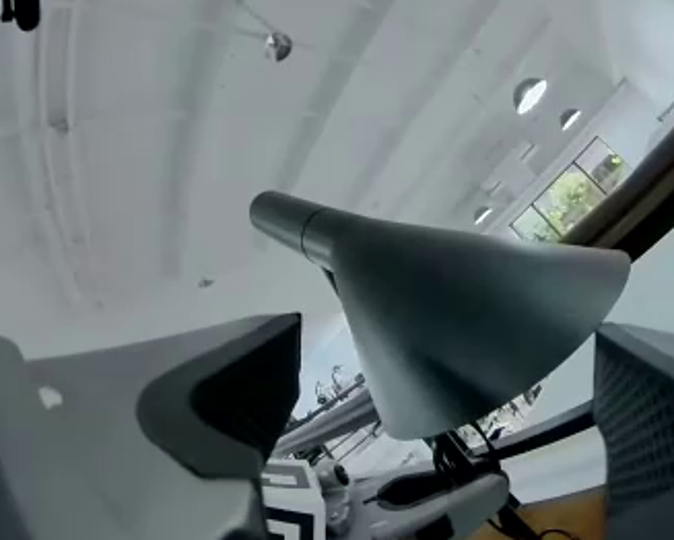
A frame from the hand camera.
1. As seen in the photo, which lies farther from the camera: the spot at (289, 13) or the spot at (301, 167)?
The spot at (301, 167).
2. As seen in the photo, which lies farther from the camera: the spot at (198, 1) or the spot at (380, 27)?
The spot at (380, 27).
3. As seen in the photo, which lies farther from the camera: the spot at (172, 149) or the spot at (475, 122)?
The spot at (475, 122).
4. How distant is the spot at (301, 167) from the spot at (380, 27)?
2.13 m.
